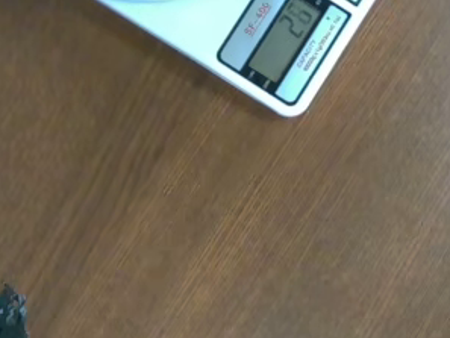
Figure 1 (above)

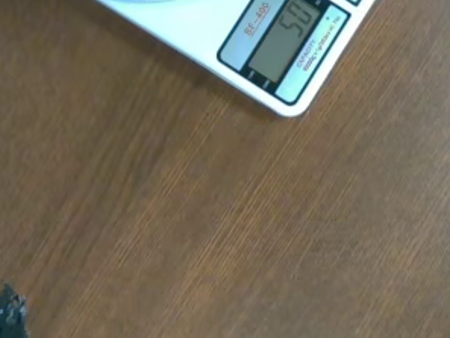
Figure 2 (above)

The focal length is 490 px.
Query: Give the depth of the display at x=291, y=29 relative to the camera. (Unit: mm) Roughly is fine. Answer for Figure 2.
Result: 291 millimetres
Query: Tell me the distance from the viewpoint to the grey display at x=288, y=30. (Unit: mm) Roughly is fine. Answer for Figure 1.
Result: 291 millimetres
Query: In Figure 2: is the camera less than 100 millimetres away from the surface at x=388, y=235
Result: no
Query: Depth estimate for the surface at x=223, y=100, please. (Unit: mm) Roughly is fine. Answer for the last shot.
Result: 312 millimetres
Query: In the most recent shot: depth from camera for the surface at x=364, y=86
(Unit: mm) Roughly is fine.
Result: 303 millimetres
